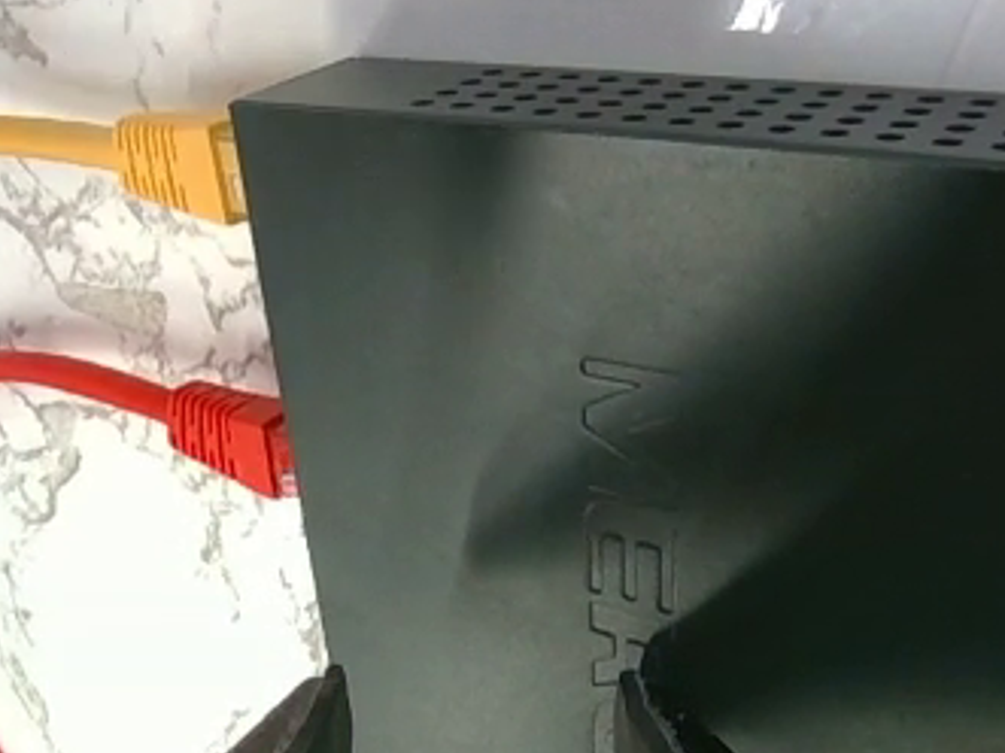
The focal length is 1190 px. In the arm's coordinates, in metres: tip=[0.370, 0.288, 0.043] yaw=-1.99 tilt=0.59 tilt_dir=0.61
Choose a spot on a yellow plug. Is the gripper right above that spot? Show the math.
Yellow plug: pixel (180, 162)
Going straight down, the gripper lands at: (521, 661)
Offset right in the picture: about -0.057 m
Offset up in the picture: about 0.056 m
Picture right, in the arm's axes = (cos(yaw), sin(yaw)) = (cos(-1.99), sin(-1.99)) = (-0.407, -0.913)
Picture up, in the arm's axes = (-sin(yaw), cos(yaw)) = (0.913, -0.407)
Move = offset right * picture right + offset up * picture up = -0.057 * (-0.407, -0.913) + 0.056 * (0.913, -0.407) = (0.074, 0.029) m
Target = tip + move = (0.370, 0.288) + (0.074, 0.029) = (0.444, 0.317) m
Distance to move = sqrt(0.074^2 + 0.029^2) = 0.079 m
Lined up (within 0.02 m)? 0.079 >= 0.02, so no
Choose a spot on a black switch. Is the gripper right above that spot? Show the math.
Black switch: pixel (806, 417)
Going straight down, the gripper lands at: (521, 661)
Offset right in the picture: about 0.033 m
Offset up in the picture: about 0.046 m
Picture right, in the arm's axes = (cos(yaw), sin(yaw)) = (cos(-1.99), sin(-1.99)) = (-0.407, -0.913)
Picture up, in the arm's axes = (-sin(yaw), cos(yaw)) = (0.913, -0.407)
Move = offset right * picture right + offset up * picture up = 0.033 * (-0.407, -0.913) + 0.046 * (0.913, -0.407) = (0.029, -0.049) m
Target = tip + move = (0.370, 0.288) + (0.029, -0.049) = (0.399, 0.239) m
Distance to move = sqrt(0.029^2 + (-0.049)^2) = 0.057 m
Lined up (within 0.02 m)? 0.057 >= 0.02, so no
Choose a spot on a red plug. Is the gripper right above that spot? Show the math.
Red plug: pixel (235, 444)
Going straight down, the gripper lands at: (521, 661)
Offset right in the picture: about -0.054 m
Offset up in the picture: about 0.014 m
Picture right, in the arm's axes = (cos(yaw), sin(yaw)) = (cos(-1.99), sin(-1.99)) = (-0.407, -0.913)
Picture up, in the arm's axes = (-sin(yaw), cos(yaw)) = (0.913, -0.407)
Move = offset right * picture right + offset up * picture up = -0.054 * (-0.407, -0.913) + 0.014 * (0.913, -0.407) = (0.035, 0.044) m
Target = tip + move = (0.370, 0.288) + (0.035, 0.044) = (0.405, 0.332) m
Distance to move = sqrt(0.035^2 + 0.044^2) = 0.056 m
Lined up (within 0.02 m)? 0.056 >= 0.02, so no
